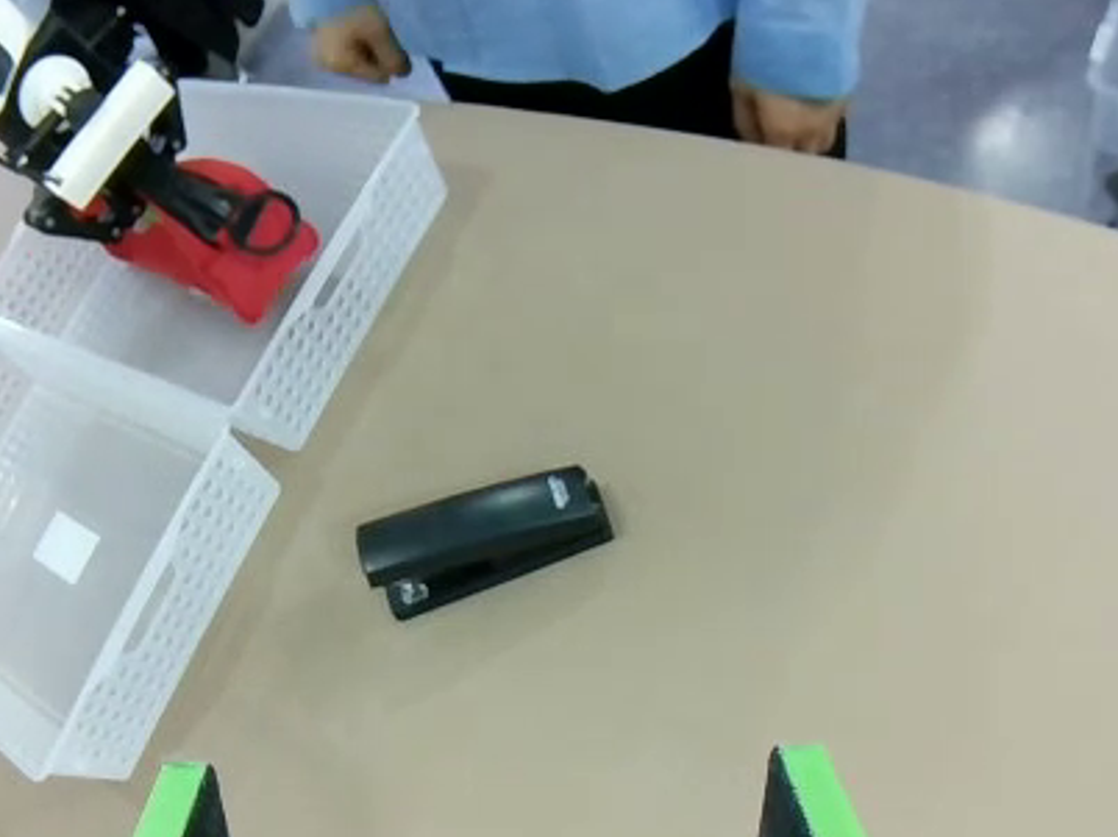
When you look at this photo, can you tell me which of the two, the small black stapler or the small white label at column 68, row 543, is positioned farther away from the camera that took it?
=> the small white label
Along whichever side is longest, how long is the small black stapler, in cm?
=> ~11.3cm
How far apart are the small white label at column 68, row 543 and the small black stapler at column 432, row 554 in real space, point to point, in cm?
=> ~29.1cm
